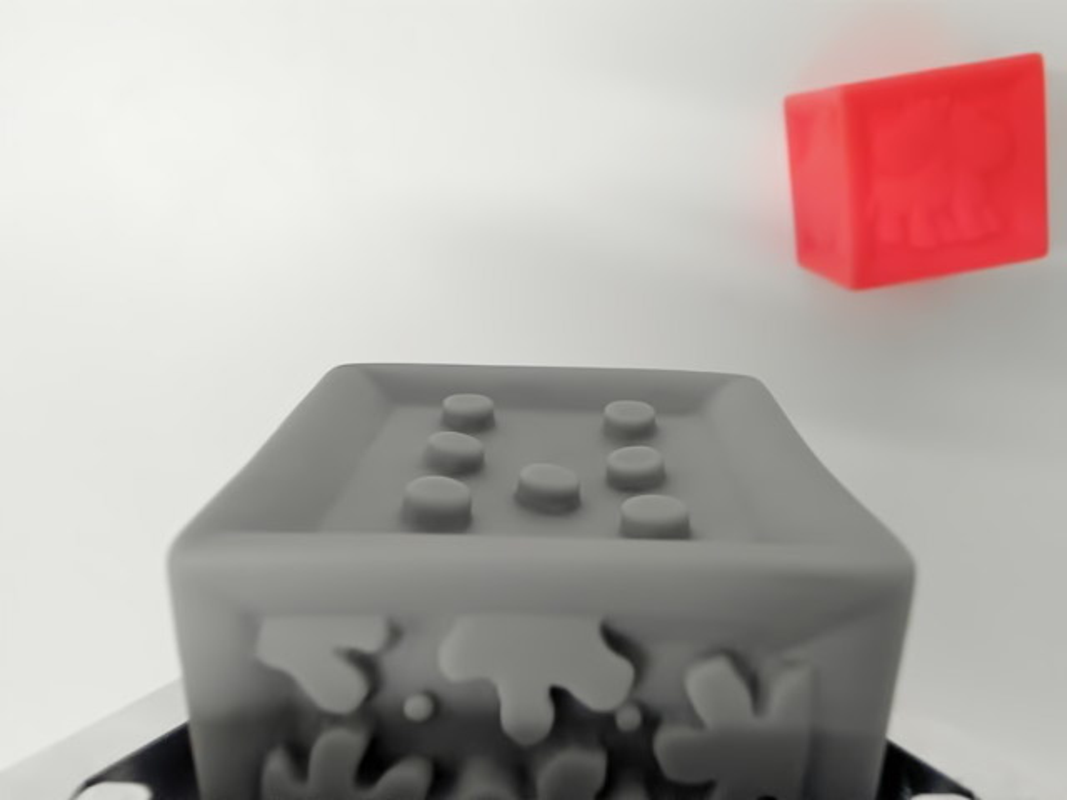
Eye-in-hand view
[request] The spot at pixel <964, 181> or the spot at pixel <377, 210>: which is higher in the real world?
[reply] the spot at pixel <964, 181>
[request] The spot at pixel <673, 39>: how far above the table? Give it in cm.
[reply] 0.0 cm
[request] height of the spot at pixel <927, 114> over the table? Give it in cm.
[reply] 5.1 cm
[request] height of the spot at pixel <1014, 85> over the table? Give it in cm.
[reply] 5.1 cm
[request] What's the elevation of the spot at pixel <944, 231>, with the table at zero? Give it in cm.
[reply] 5.2 cm
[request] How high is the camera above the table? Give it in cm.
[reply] 28.8 cm
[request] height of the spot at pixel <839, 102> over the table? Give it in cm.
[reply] 5.0 cm
